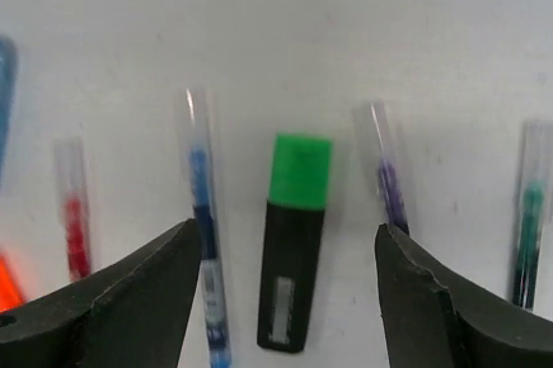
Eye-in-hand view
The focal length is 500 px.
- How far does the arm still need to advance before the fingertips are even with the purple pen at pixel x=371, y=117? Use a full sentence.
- The remaining forward travel before the fingers are even with the purple pen at pixel x=371, y=117 is 8.9 centimeters.
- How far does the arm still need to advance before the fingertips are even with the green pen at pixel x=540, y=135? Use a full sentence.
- The remaining forward travel before the fingers are even with the green pen at pixel x=540, y=135 is 7.5 centimeters.
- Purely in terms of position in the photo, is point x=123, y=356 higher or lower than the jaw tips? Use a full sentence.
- In the photo, point x=123, y=356 appears lower than the jaw tips.
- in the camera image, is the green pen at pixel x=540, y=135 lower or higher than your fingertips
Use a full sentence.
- In the camera image, the green pen at pixel x=540, y=135 appears higher than the fingertips.
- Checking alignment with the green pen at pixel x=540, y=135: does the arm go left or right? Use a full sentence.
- In this image, the green pen at pixel x=540, y=135 sits on the gripper's right.
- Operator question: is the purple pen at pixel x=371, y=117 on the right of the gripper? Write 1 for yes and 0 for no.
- 1
